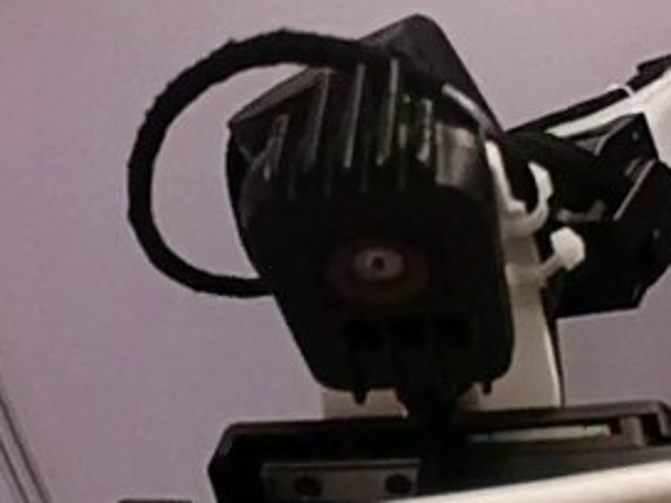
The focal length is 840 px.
Q1. How far back from the lens is point column 67, row 48?
A1. about 82.3 cm

Q2. Depth estimate for point column 307, row 376, please.
A2. about 80.3 cm

Q3. From point column 67, row 48, how far is point column 176, row 405?
A3. about 38.0 cm

Q4. closest to cam between point column 521, row 422 and point column 176, row 405?
A4. point column 521, row 422

